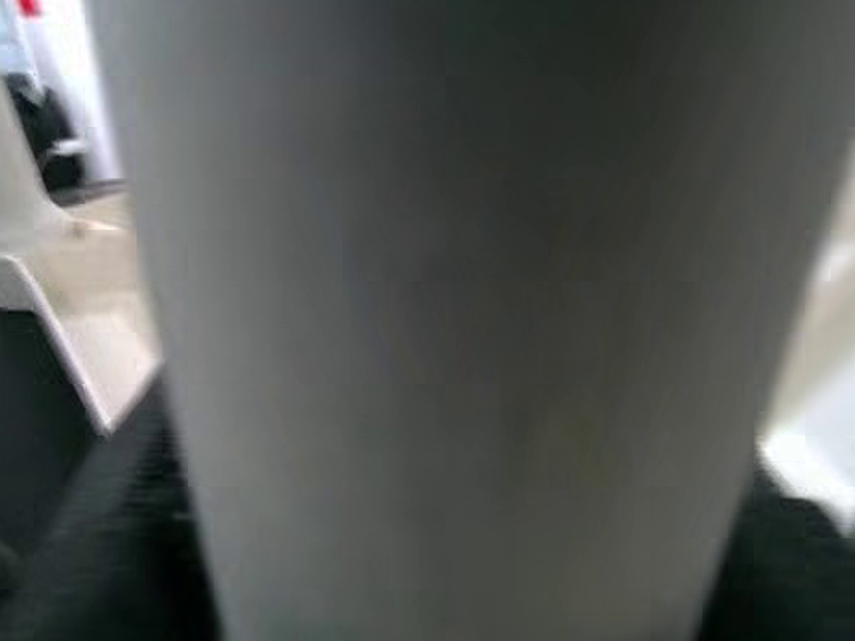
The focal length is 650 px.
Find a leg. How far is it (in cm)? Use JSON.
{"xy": [473, 257], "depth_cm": 4.7}
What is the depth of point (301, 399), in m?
0.056
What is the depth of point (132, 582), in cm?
6.0
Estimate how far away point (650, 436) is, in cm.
5.4
